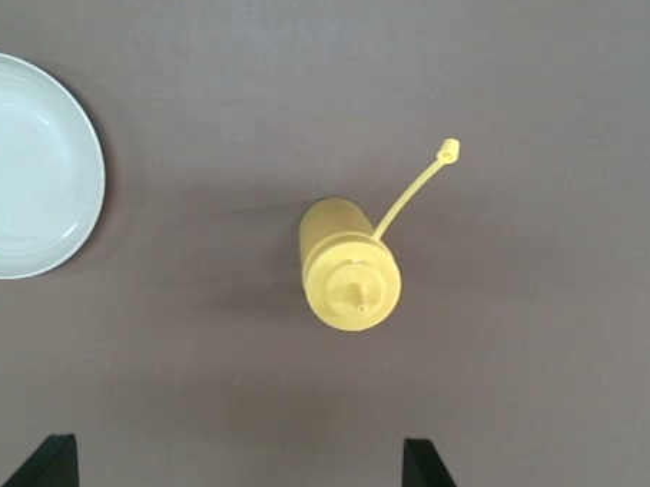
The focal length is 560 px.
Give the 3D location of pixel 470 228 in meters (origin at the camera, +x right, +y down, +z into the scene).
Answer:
(0.134, -0.014, 0.527)

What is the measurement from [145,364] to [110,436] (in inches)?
3.65

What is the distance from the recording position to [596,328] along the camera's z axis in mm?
561

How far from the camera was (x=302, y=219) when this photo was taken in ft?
1.681

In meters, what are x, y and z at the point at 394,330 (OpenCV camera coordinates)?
(0.067, 0.085, 0.548)

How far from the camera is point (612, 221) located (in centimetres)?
53.5

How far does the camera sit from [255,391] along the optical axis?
55.5cm

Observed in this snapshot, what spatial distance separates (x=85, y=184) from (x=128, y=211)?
1.76 inches

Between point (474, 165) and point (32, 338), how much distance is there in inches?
17.95

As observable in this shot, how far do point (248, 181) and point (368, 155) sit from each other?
0.111m

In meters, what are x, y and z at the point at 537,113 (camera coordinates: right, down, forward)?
(0.187, -0.115, 0.506)

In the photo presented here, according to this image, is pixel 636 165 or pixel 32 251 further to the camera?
pixel 636 165

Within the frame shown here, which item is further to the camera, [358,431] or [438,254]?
[358,431]

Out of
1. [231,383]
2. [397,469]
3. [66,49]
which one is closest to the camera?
[66,49]

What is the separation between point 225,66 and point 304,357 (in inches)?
11.17

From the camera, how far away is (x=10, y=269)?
489mm

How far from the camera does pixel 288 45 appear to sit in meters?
0.477

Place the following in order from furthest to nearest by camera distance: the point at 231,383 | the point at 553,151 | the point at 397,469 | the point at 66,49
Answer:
the point at 397,469 → the point at 231,383 → the point at 553,151 → the point at 66,49

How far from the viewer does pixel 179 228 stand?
0.509 metres

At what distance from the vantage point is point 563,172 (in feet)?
1.708

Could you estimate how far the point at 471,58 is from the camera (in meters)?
0.490

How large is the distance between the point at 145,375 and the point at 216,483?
5.65 inches

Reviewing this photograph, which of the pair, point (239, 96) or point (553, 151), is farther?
point (553, 151)
